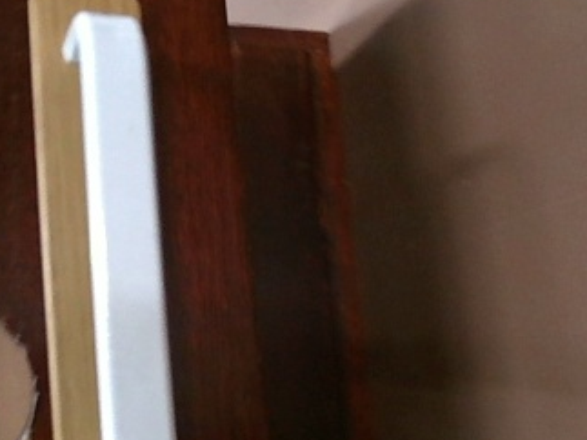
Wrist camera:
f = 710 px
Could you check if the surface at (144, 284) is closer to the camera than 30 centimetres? yes
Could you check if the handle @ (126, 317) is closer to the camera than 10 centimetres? no
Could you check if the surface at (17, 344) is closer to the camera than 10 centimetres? no
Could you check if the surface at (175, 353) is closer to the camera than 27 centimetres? yes
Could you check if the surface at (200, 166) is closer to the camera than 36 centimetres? yes
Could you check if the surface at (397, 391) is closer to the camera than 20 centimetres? no
